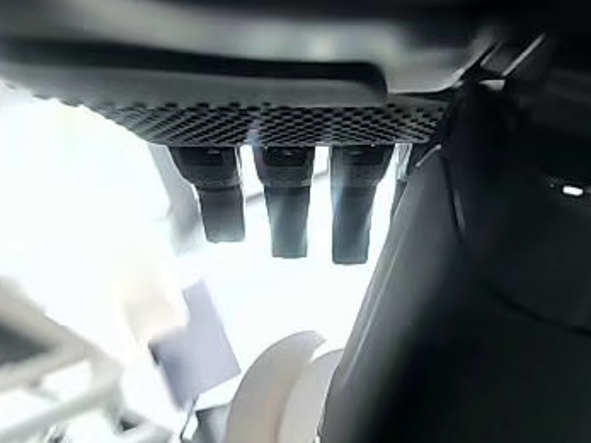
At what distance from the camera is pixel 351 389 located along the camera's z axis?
7.4cm

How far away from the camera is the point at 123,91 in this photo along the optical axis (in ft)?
0.237

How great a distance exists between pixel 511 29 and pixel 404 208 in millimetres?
24

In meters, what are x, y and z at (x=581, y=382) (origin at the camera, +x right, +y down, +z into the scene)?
(0.034, 0.019, 0.058)

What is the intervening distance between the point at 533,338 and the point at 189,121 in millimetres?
64

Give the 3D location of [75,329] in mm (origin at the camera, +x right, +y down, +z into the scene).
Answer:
(-281, 140, 676)

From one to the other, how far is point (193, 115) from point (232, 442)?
0.947 ft

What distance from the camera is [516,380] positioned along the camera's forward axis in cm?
6.0

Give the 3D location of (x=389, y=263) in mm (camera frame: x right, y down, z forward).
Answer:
(12, 6, 68)

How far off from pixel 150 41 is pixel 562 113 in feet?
0.159

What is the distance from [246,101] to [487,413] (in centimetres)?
5.4

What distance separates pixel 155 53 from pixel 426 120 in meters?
0.051

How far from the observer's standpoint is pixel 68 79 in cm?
6.7

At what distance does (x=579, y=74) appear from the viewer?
0.056 metres

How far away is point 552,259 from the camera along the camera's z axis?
2.18 inches

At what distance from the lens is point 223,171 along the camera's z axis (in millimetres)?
134

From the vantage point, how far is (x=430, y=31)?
0.188 ft

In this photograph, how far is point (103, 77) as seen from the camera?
0.067 meters
